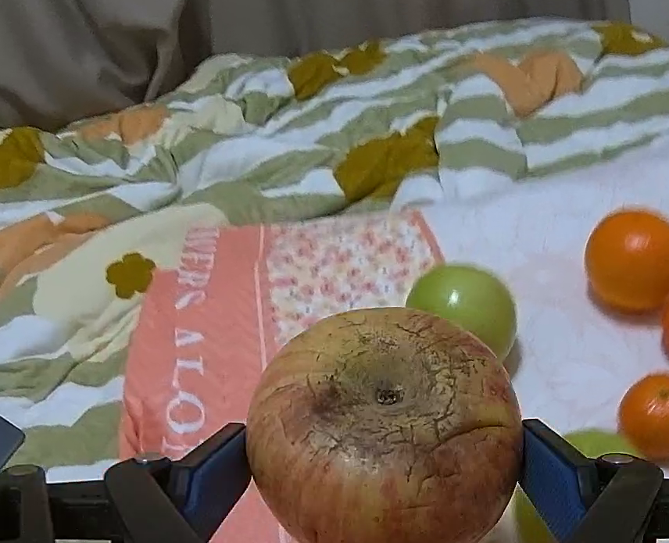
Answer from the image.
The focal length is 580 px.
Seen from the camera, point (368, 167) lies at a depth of 802 mm.
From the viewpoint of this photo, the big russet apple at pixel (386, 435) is 118 mm away.
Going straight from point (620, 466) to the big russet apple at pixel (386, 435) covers 48 mm.
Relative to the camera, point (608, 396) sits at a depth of 250 mm.
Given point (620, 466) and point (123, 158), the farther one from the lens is point (123, 158).
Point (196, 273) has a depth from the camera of 397 mm.
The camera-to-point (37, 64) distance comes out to 1186 mm.
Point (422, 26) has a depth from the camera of 1420 mm.
